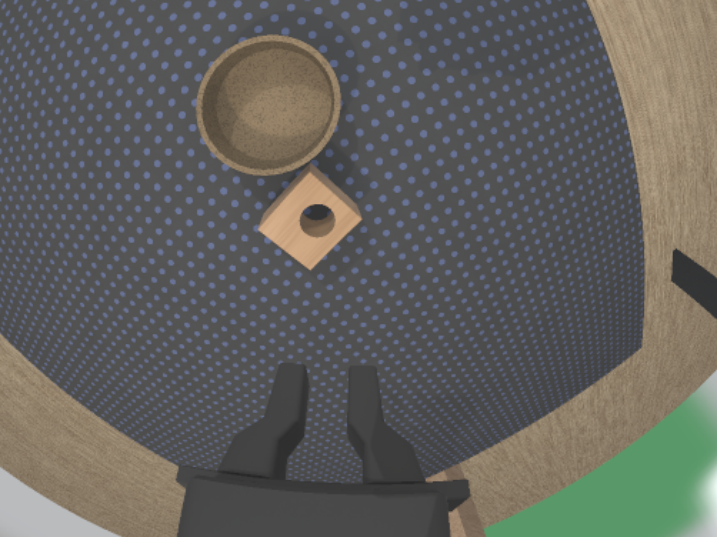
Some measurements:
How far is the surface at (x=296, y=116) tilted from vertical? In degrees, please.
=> 90°
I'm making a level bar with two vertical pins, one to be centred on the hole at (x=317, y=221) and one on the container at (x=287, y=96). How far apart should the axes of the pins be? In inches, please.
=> 4 inches
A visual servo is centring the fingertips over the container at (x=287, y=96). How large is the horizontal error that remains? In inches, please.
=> 4 inches
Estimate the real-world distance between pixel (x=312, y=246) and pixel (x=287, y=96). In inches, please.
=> 5 inches
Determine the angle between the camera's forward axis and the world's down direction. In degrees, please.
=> 29°
